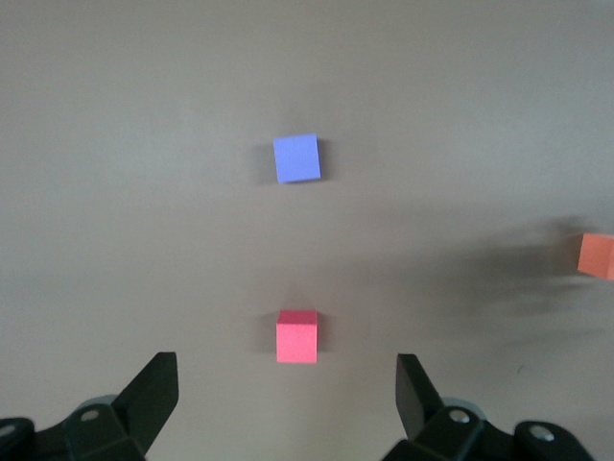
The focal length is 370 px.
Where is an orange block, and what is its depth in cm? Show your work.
Location: (596, 261)
Opposite edges: (595, 276), (600, 234)
Apparent span = √((600 - 595)² + (276 - 234)²) = 42 px
True span ≈ 6.4 cm
Depth = focal length · true span / apparent span = 370 · 6.4 / 42 = 56.4 cm
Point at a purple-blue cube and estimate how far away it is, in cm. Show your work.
Location: (297, 158)
Opposite edges: (294, 135), (299, 181)
Apparent span = √((299 - 294)² + (181 - 135)²) = 46 px
True span ≈ 6.3 cm
Depth = focal length · true span / apparent span = 370 · 6.3 / 46 = 50.7 cm
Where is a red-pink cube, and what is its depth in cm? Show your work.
Location: (297, 326)
Opposite edges: (296, 310), (296, 362)
Apparent span = 362 - 310 = 52 px
True span ≈ 7.9 cm
Depth = focal length · true span / apparent span = 370 · 7.9 / 52 = 56.2 cm
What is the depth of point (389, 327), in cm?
61.5
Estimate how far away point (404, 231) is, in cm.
59.1
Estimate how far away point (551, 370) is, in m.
0.625
